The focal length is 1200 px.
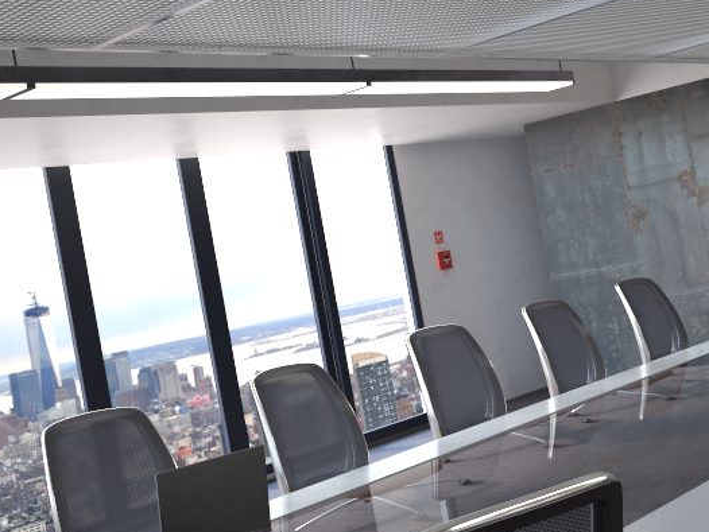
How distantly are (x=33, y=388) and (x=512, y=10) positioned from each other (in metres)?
5.03

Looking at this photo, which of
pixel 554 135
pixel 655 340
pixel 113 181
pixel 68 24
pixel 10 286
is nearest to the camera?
pixel 68 24

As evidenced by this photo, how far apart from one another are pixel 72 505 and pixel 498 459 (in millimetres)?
1487

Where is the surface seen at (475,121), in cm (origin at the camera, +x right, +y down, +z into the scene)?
(100, -120, 987)

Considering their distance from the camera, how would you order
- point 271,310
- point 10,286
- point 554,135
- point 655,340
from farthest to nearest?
point 554,135 → point 271,310 → point 10,286 → point 655,340

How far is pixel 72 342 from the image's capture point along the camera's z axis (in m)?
8.33

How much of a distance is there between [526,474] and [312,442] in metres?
1.20

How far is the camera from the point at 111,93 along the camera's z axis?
5.28m

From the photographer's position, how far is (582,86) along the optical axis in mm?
9787

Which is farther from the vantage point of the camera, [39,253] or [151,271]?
[151,271]

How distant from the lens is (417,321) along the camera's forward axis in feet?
35.4

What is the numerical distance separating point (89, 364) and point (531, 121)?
4574 millimetres

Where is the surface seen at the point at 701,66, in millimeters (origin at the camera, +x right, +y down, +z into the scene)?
(2825, -1625, 9562)

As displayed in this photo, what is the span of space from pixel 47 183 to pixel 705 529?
6.38 metres

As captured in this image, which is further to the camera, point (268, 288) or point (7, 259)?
point (268, 288)

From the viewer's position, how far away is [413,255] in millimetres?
10830

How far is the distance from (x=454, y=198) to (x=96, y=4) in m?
8.34

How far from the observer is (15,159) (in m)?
7.49

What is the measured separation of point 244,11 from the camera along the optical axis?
354cm

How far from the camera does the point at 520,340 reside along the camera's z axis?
11815 mm

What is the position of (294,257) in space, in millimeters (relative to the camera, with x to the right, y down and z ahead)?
(-491, -68, 9910)

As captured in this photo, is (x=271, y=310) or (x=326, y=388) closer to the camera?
(x=326, y=388)

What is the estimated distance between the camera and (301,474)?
4.77m
